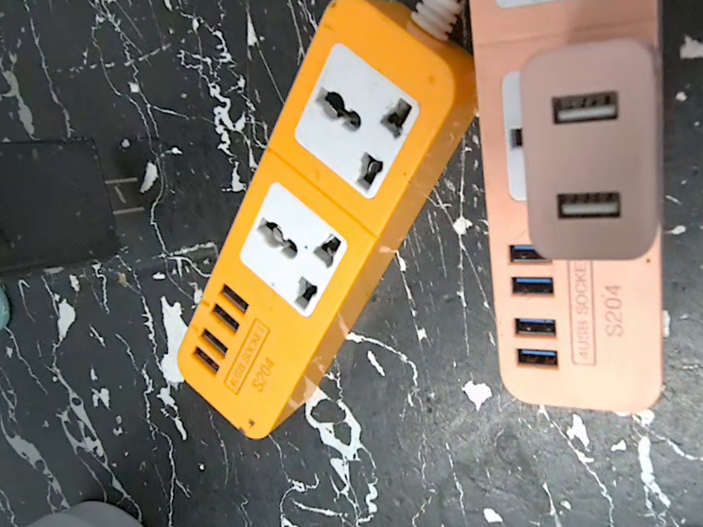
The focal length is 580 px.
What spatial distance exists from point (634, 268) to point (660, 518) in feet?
0.334

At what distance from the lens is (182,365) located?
0.818ft

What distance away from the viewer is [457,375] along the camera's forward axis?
223mm

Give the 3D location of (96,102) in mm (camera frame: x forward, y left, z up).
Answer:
(277, 109, 66)

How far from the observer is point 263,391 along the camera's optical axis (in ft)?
0.760

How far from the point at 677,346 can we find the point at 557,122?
4.33 inches

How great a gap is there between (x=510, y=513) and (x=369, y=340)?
85mm

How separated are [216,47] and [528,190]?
0.164 metres

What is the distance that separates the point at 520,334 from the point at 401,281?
61mm

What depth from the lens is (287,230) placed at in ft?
0.675

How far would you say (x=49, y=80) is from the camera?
28.7 cm

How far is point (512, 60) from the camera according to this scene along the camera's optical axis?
0.153 meters

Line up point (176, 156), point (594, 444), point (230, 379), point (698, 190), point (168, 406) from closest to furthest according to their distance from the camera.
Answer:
point (698, 190), point (594, 444), point (230, 379), point (176, 156), point (168, 406)

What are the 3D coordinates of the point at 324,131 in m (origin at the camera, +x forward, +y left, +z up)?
(0.189, 0.007, 0.039)

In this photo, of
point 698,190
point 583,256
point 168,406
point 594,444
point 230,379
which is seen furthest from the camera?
point 168,406

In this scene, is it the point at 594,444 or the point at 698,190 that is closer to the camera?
the point at 698,190

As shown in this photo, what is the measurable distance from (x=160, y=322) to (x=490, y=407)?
16.1cm

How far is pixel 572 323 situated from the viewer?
0.165 m

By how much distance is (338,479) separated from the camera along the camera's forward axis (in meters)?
0.267

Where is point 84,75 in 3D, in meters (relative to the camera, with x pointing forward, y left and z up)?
(0.276, 0.113, 0.077)

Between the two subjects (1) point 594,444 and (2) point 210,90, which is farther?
(2) point 210,90

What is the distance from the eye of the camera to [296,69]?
22.3 cm

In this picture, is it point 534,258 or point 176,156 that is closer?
point 534,258
